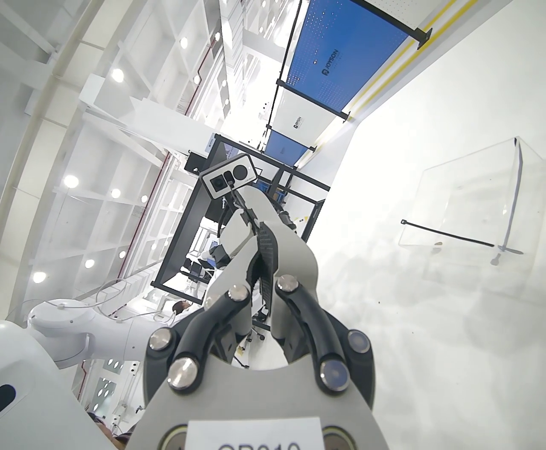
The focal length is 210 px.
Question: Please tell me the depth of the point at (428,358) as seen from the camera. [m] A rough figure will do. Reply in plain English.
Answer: 0.2 m from the camera.

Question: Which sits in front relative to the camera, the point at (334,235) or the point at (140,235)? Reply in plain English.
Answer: The point at (334,235), I think.

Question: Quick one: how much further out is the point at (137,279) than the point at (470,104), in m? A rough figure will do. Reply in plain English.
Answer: Looks like 4.2 m.

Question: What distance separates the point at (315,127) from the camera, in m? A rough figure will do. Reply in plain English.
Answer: About 2.3 m.

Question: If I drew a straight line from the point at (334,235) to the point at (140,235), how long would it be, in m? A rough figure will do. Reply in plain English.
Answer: ~4.8 m

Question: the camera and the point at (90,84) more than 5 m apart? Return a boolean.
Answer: False

